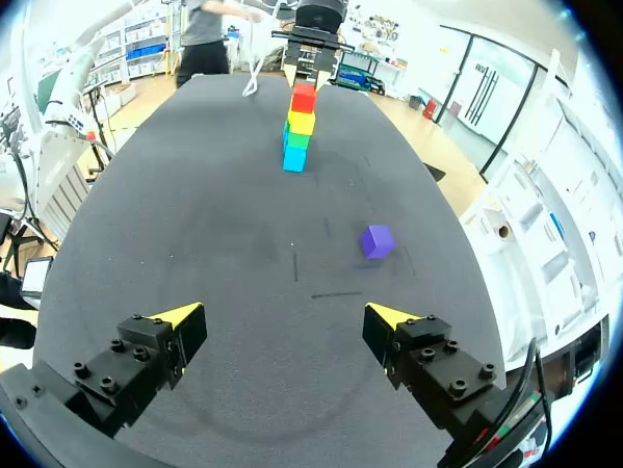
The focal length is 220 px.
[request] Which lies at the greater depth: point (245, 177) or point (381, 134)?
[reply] Point (381, 134).
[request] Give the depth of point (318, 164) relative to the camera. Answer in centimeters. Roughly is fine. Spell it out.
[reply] Thirty-five centimetres.
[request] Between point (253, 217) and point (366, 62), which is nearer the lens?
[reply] Point (253, 217).
